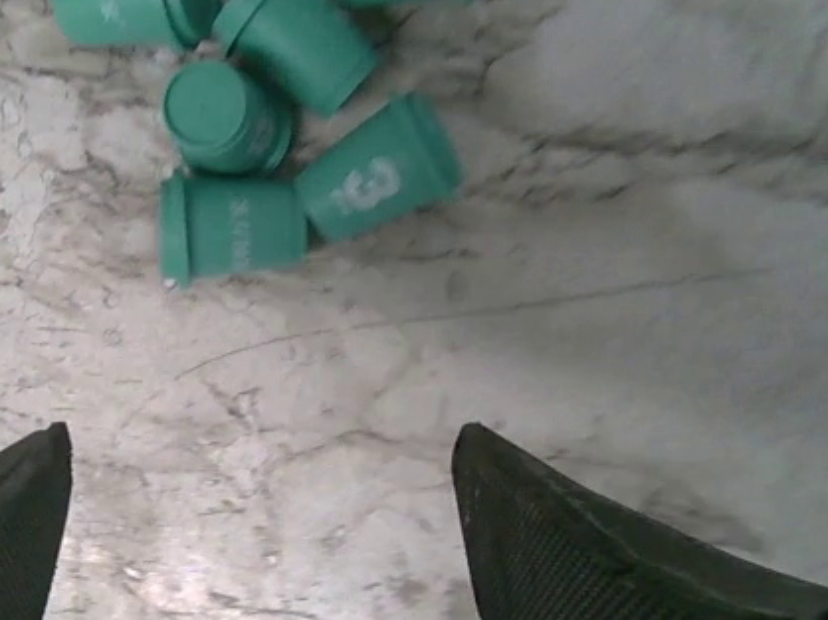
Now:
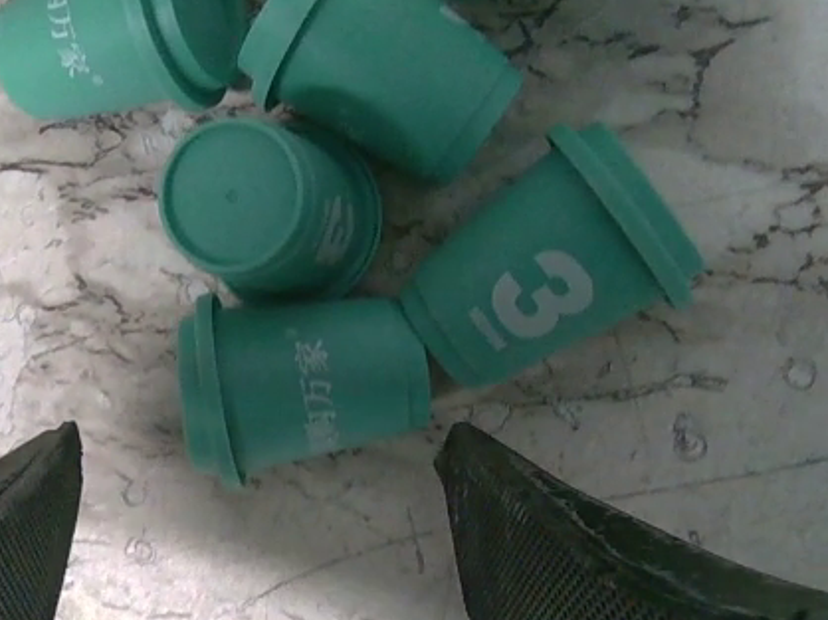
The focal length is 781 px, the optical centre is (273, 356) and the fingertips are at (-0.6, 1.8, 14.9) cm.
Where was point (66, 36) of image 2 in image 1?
out of view
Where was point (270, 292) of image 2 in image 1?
[219, 173]
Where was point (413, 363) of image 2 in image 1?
[297, 221]
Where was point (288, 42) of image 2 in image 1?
[245, 19]
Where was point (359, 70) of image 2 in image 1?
[284, 42]
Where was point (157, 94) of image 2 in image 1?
[158, 39]
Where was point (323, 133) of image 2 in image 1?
[259, 76]
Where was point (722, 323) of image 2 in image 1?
[480, 220]
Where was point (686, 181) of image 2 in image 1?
[468, 134]
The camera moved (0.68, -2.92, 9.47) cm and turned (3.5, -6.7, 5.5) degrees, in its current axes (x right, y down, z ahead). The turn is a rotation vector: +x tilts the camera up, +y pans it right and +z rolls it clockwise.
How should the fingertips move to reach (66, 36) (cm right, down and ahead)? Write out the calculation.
Same point in image 1: out of view, so can't triangulate
Depth by eye ≈ 14.1 cm
Right of the camera = (x − centre x) × depth / focal length = (66 − 273) × 14.1 / 781 = -3.7 cm
Down from the camera = (y − centre y) × depth / focal length = (36 − 356) × 14.1 / 781 = -5.8 cm
Offset = (right, down, depth) − fingertips = (-3.7, -5.8, 14.1) − (-0.6, 1.8, 14.9) = (-3.1, -7.6, -0.8) cm
Is that point where the fingertips would close? no
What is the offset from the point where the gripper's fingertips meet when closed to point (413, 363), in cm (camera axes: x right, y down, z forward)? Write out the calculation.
Same point in image 1: (297, 221)
Lens distortion: small
With the camera's turn undone = (297, 221) rotated by (-3.5, 6.7, -5.5) degrees = (378, 263)
Parallax in y = 263 − 363 = -100 px
Pixels from centre = 263 − 356 = -93 px
Depth = (focal length × move down − pixels from centre × move ahead) / parallax = (781 × (-2.92) − (-93) × 9.47) / (-100) = (-2280.52 − (-880.71)) / (-100) = -1399.81 / (-100) = 14.0 cm
Right of the camera = (x − centre x) × depth / focal length = (413 − 273) × 14.0 / 781 = 2.5 cm
Down from the camera = (y − centre y) × depth / focal length = (363 − 356) × 14.0 / 781 = 0.1 cm
Offset = (right, down, depth) − fingertips = (2.5, 0.1, 14.0) − (-0.6, 1.8, 14.9) = (3.1, -1.7, -0.9) cm
Is that point where the fingertips would close? maybe
